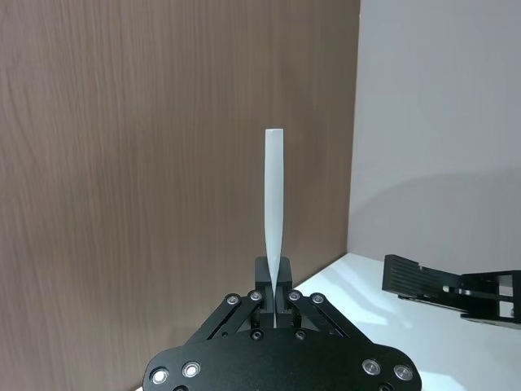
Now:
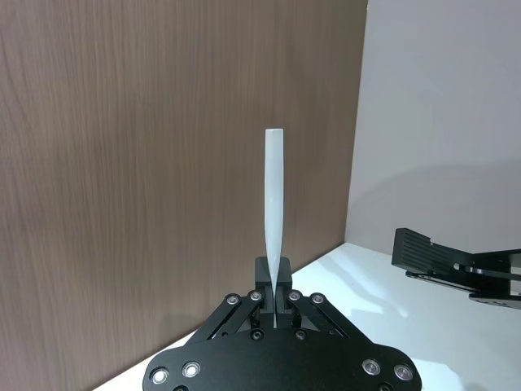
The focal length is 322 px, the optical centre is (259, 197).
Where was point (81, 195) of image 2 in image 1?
[85, 222]
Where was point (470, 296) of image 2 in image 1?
[462, 316]
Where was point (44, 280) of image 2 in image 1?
[51, 306]
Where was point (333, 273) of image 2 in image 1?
[336, 285]
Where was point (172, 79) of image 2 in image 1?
[170, 105]
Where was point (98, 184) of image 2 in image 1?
[101, 210]
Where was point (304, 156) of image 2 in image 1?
[303, 171]
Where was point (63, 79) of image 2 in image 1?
[66, 112]
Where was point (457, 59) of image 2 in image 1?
[449, 71]
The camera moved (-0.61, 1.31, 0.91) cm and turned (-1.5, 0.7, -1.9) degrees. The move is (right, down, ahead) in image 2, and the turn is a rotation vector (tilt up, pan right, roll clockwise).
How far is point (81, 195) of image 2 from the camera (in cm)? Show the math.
Same point in image 1: (85, 222)
Lens distortion: small
Corrected for the turn = (85, 222) rotated by (1.5, -0.7, 1.9) degrees = (80, 208)
Shift in y = 208 - 195 = 13 px
Pixels from centre = 208 - 197 = 11 px
Depth = (focal length · move down - pixels from centre · move ahead) / shift = (322 · 1.31 - 11 · 0.91) / 13 = (421.82 - 10.01) / 13 = 411.81 / 13 = 31.7 cm
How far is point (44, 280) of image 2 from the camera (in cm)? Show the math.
Same point in image 1: (51, 306)
Lens distortion: small
Corrected for the turn = (51, 306) rotated by (1.5, -0.7, 1.9) degrees = (44, 291)
Shift in y = 291 - 280 = 11 px
Pixels from centre = 291 - 197 = 94 px
Depth = (focal length · move down - pixels from centre · move ahead) / shift = (322 · 1.31 - 94 · 0.91) / 11 = (421.82 - 85.54) / 11 = 336.28 / 11 = 30.6 cm
